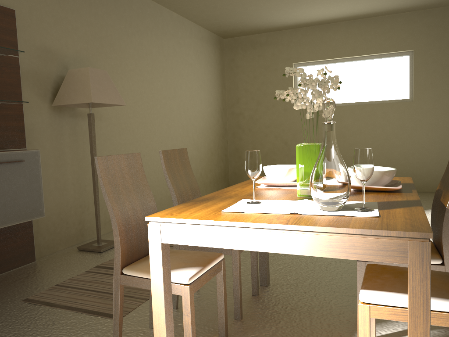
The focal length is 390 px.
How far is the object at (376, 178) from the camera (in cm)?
199.7
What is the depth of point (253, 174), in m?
1.67
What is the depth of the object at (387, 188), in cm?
200.2
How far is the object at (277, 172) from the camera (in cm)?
227.4
